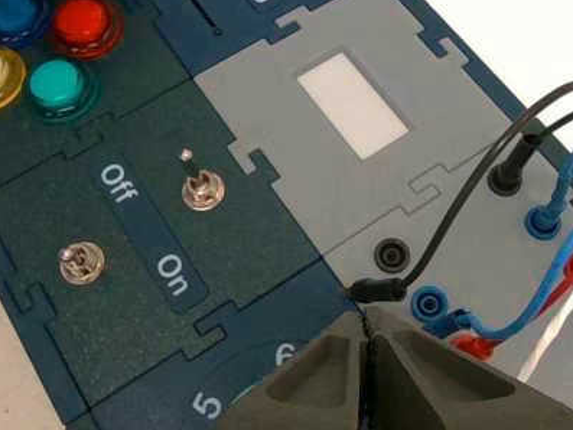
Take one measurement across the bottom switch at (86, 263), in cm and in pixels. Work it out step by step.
Real size ≈ 1.8 cm
Endpoints: (58, 263), (106, 263)
Size in pixels = 106 - 58 = 48 px
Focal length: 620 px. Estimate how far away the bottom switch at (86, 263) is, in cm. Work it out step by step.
Distance from the camera = focal length × real size / size in pixels = 620 × 1.8 / 48 = 23.2 cm
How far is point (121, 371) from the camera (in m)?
0.218
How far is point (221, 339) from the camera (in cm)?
22.2
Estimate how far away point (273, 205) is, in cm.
24.1
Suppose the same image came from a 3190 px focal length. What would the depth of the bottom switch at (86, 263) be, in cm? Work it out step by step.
Distance from the camera = focal length × real size / size in pixels = 3190 × 1.8 / 48 = 119.6 cm
